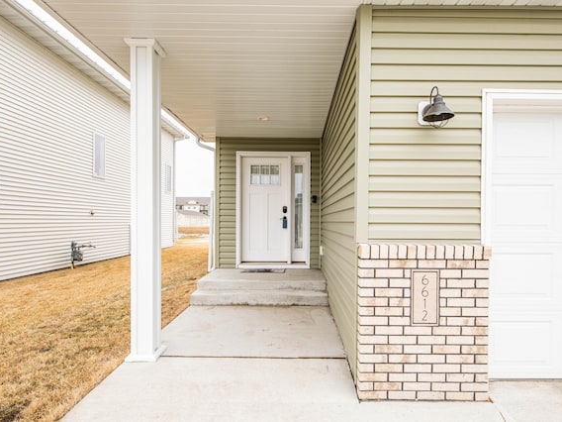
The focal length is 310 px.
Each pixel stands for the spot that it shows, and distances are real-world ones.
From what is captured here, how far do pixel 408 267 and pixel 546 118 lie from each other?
4.85 feet

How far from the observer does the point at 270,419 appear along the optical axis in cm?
176

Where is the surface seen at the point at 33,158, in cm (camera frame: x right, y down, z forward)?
(-471, -99, 592)

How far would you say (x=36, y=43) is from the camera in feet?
19.1

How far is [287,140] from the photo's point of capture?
5.34 m

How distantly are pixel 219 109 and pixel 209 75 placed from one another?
38.7 inches

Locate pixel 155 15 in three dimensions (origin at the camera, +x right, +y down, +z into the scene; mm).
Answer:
(-846, -1322, 2108)

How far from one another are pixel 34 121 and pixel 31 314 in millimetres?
4096

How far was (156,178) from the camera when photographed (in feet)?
7.98

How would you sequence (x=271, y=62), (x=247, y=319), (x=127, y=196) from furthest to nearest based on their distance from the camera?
(x=127, y=196)
(x=247, y=319)
(x=271, y=62)

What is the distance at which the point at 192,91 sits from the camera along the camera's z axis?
3414 mm

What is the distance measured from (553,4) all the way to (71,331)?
472cm

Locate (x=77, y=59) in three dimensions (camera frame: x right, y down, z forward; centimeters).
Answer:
(-422, -313, 646)

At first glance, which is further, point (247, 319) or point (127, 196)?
point (127, 196)

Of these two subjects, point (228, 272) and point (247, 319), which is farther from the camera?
point (228, 272)

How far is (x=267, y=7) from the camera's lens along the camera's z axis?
201 cm

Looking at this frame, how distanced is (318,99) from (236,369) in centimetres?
286

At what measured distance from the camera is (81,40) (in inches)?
96.0

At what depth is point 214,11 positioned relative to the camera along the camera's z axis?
2.06m

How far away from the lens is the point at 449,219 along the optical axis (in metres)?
2.03

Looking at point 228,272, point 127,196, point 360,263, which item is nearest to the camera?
point 360,263

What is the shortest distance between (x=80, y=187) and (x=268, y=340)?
648 centimetres

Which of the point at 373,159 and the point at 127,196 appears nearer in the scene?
the point at 373,159
